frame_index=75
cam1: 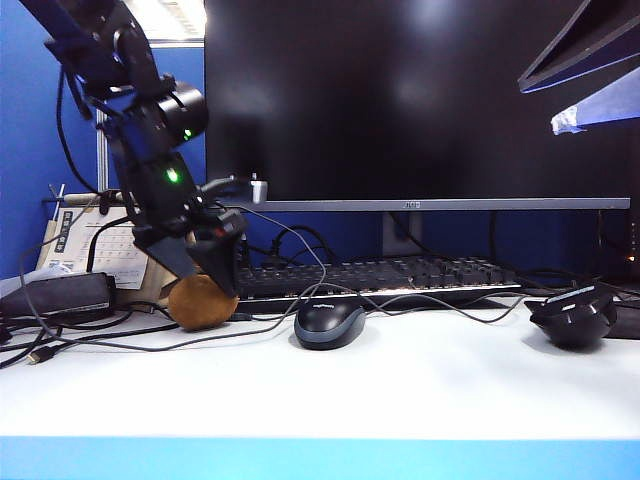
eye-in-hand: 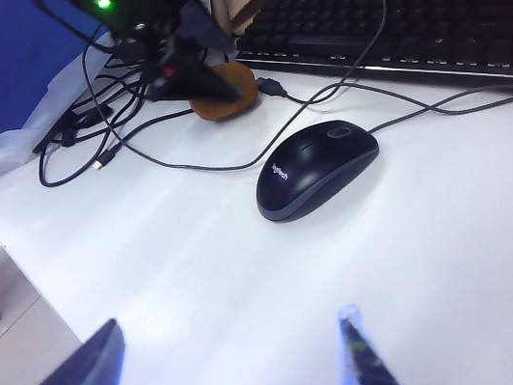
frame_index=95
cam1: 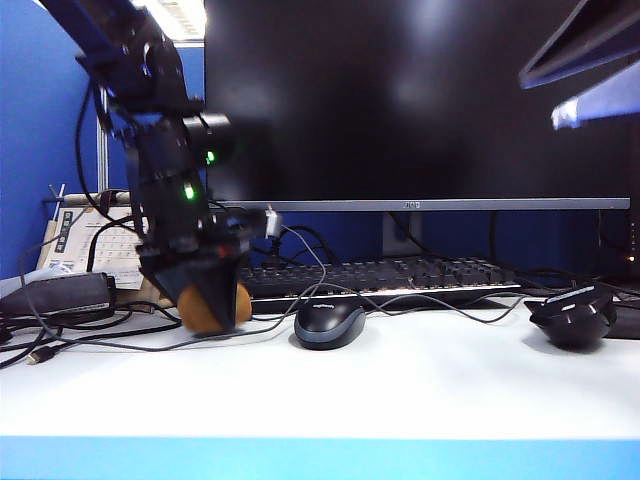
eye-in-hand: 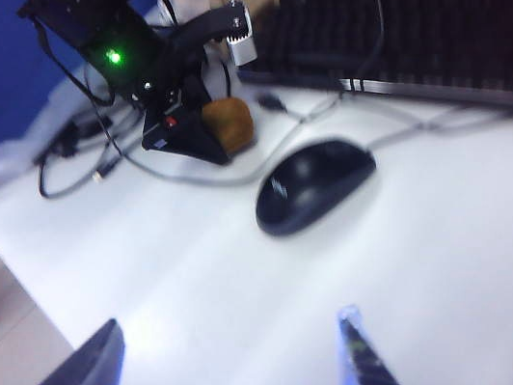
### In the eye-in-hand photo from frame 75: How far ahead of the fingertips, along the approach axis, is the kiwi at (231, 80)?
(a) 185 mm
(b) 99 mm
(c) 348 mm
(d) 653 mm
c

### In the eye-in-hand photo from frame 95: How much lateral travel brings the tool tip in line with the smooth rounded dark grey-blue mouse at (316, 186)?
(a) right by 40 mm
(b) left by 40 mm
a

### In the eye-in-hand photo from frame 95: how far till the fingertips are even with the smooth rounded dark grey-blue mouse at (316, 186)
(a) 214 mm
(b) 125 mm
a

